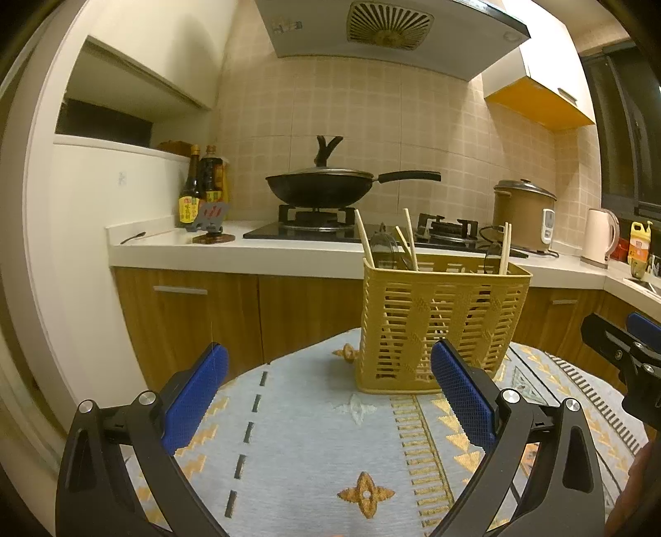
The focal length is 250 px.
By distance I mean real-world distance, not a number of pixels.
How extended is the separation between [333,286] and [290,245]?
0.350ft

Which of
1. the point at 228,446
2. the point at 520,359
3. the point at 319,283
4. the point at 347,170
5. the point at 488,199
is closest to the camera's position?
the point at 228,446

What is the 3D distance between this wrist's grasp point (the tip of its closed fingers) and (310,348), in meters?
0.23

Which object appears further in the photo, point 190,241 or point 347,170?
point 347,170

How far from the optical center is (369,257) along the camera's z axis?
24.4 cm

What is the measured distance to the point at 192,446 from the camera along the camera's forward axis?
166 mm

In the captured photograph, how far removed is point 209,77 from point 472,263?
114.9 centimetres

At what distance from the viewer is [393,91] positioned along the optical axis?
847 mm

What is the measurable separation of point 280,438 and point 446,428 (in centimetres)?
16.0

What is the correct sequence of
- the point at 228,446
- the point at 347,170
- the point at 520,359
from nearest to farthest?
the point at 228,446 → the point at 520,359 → the point at 347,170

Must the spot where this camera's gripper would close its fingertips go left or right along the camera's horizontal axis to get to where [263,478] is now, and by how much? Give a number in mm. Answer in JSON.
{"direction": "left", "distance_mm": 54}

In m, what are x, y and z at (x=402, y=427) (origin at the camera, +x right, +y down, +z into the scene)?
(0.070, 0.149, 0.208)

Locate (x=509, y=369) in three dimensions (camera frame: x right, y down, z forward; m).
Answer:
(0.249, 0.132, 0.271)

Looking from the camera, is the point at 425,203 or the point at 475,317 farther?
the point at 425,203

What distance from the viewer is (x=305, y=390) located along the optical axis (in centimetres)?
26.0

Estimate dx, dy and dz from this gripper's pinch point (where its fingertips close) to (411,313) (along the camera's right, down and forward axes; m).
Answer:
(0.074, 0.001, 0.092)

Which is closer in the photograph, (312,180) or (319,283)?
(319,283)

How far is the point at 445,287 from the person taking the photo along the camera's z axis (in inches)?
8.27

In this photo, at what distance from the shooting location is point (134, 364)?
0.52 m

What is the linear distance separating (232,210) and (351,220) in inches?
21.35

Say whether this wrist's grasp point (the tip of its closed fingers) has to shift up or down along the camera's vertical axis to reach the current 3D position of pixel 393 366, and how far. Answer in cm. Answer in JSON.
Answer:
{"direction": "down", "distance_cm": 5.9}

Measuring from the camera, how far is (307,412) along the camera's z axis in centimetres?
22.8

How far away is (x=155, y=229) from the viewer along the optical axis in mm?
604

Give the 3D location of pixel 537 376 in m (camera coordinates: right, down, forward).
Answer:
(0.288, 0.141, 0.244)

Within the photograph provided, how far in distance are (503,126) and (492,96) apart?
0.16 m

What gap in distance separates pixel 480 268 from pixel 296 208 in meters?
0.57

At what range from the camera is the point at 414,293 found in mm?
215
